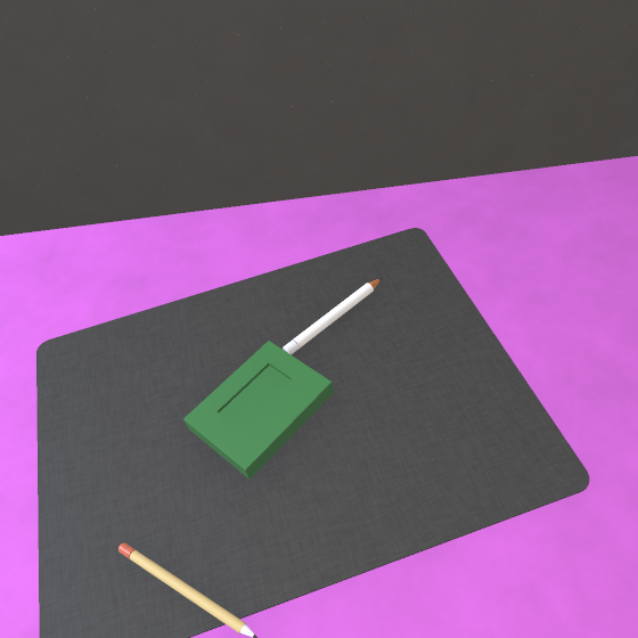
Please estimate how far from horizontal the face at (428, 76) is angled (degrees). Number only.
90

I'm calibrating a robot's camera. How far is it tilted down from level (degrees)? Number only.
49

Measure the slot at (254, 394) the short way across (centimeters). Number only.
2.9

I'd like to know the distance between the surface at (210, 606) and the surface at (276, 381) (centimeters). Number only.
19.0

